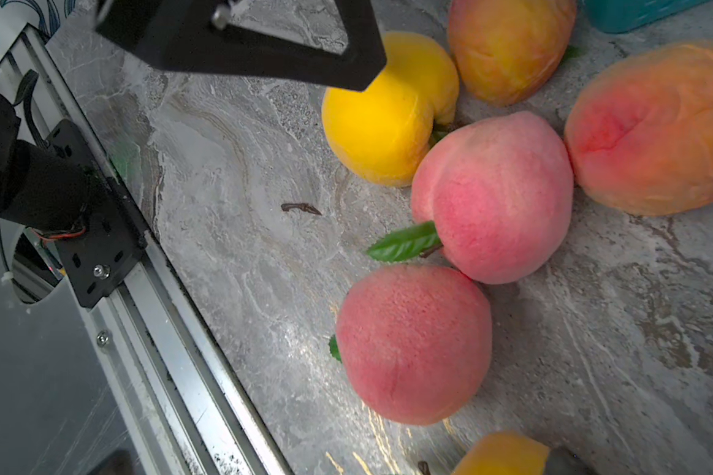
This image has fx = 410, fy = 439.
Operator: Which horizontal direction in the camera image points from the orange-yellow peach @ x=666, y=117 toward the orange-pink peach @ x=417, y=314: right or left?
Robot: Left.
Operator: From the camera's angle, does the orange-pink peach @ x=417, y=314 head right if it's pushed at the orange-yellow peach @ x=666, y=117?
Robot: Yes.
